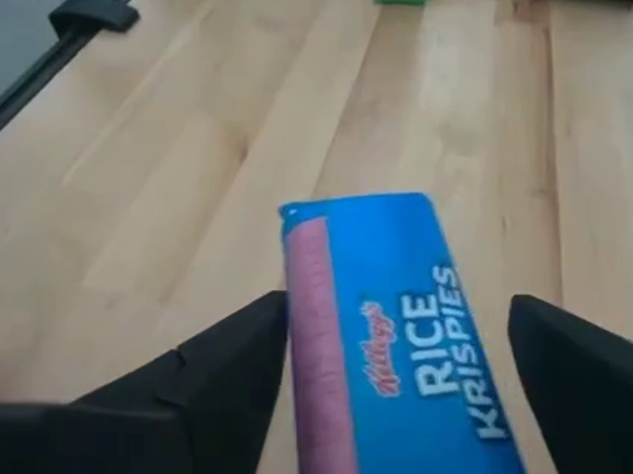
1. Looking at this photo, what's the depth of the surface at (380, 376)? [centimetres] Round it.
Roughly 8 cm.
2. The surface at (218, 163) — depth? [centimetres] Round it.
Roughly 29 cm.
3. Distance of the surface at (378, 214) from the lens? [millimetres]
Roughly 107 mm.
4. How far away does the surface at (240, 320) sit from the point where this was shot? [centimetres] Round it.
Roughly 9 cm.
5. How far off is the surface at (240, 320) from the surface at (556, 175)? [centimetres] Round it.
Roughly 25 cm.
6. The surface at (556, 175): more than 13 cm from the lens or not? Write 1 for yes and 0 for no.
1
